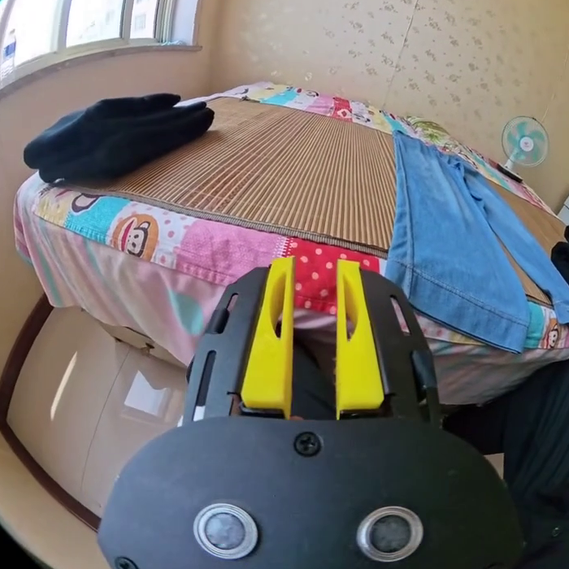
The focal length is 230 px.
The camera sees the point at (x=220, y=173) at a depth of 13.9 inches.
Comparing the point at (x=258, y=255) with the point at (x=350, y=79), the nearer to the camera is the point at (x=258, y=255).
The additional distance from the camera to the point at (x=467, y=129), beyond the point at (x=142, y=235), is 29.7 inches.
Of the two, the point at (x=305, y=259) and the point at (x=455, y=223), the one nearest the camera is the point at (x=305, y=259).
